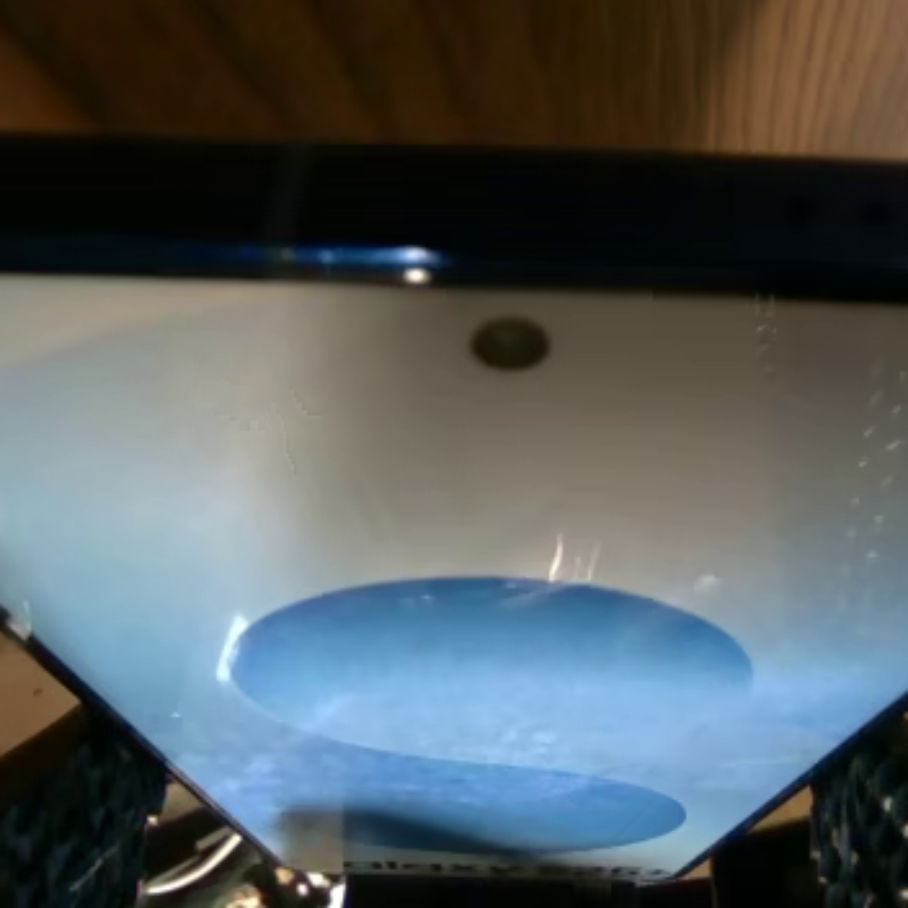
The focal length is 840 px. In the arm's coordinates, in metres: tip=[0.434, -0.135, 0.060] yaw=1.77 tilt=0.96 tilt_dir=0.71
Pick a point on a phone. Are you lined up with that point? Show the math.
Phone: at (496, 512)
Going straight down, the gripper lands at: (486, 741)
Gap right in the picture ≈ 0.009 m
Gap up in the picture ≈ 0.047 m
Picture right, in the arm's axes = (cos(yaw), sin(yaw)) = (cos(1.77), sin(1.77)) = (-0.198, 0.980)
Picture up, in the arm's axes = (-sin(yaw), cos(yaw)) = (-0.980, -0.198)
Move = gap right × picture right + gap up × picture up = 0.009 × (-0.198, 0.980) + 0.047 × (-0.980, -0.198) = (-0.048, 0.000) m
Target = tip + move = (0.434, -0.135) + (-0.048, 0.000) = (0.386, -0.135) m
Distance to move = √((-0.048)² + 0.000²) = 0.048 m
Lined up (within 0.02 m)? 0.048 ≥ 0.02, so no
